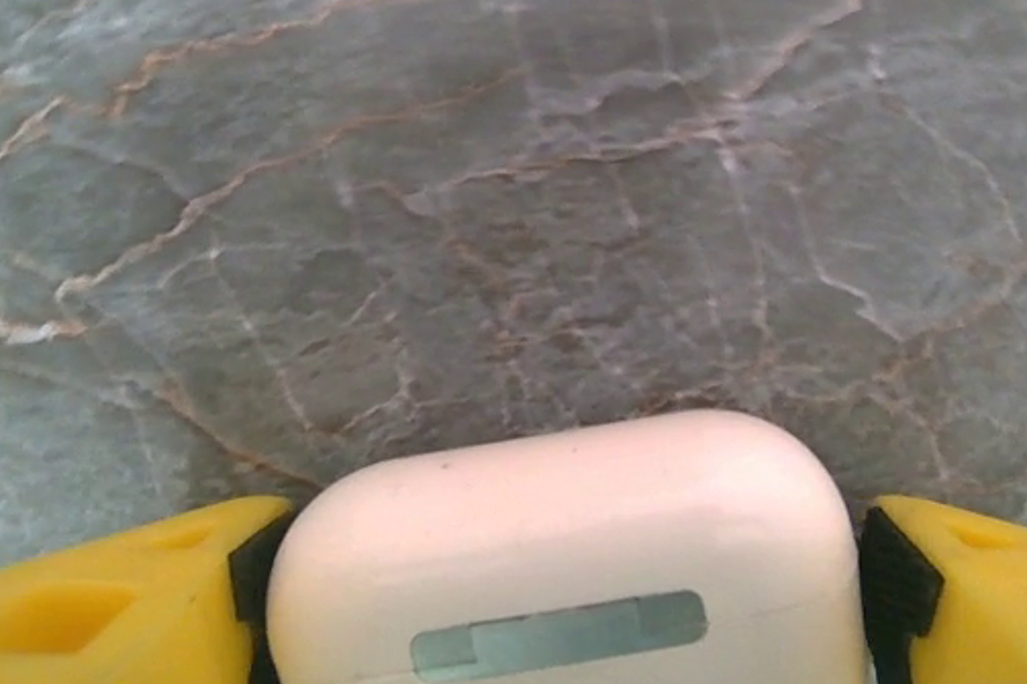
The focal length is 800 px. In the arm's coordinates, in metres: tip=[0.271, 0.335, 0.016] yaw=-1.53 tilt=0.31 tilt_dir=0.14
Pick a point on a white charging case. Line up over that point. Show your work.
White charging case: at (646, 574)
Where the gripper would land: (583, 532)
Gap right in the image ≈ 0.006 m
Gap up in the image ≈ 0.006 m (as if seen from straight overhead; perspective puts the point's pixel below the landing spot)
Image right, in the arm's axes = (cos(yaw), sin(yaw)) = (cos(-1.53), sin(-1.53)) = (0.041, -0.999)
Image up, in the arm's axes = (-sin(yaw), cos(yaw)) = (0.999, 0.041)
Move = gap right · image right + gap up · image up = 0.006 · (0.041, -0.999) + 0.006 · (0.999, 0.041) = (0.006, -0.006) m
Goal = tip + move = (0.271, 0.335) + (0.006, -0.006) = (0.277, 0.329) m
Distance to move = √(0.006² + (-0.006)²) = 0.008 m
Lined up before the move (within 0.02 m)? 0.008 < 0.02, so yes
